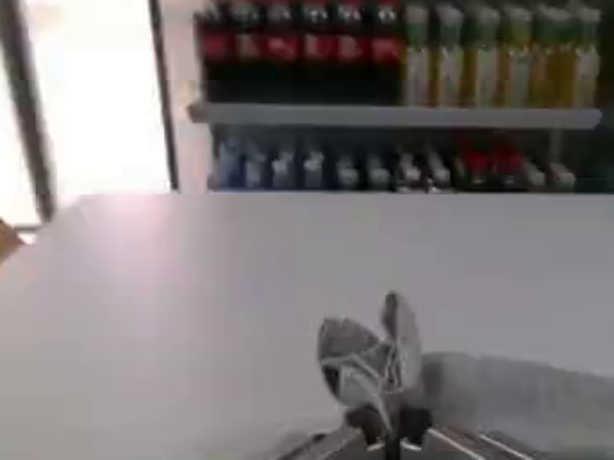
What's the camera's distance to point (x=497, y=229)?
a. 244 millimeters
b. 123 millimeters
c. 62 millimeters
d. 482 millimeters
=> d. 482 millimeters
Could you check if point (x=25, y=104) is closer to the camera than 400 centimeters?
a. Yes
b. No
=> a. Yes
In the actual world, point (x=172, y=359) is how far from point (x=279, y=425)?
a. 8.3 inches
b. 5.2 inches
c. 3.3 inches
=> c. 3.3 inches
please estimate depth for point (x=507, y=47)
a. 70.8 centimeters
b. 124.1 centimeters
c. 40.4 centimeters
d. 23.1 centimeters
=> b. 124.1 centimeters
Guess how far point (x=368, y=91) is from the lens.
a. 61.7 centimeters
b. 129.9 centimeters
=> b. 129.9 centimeters
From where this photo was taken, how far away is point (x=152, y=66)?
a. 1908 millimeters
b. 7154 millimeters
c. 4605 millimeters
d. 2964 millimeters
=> a. 1908 millimeters
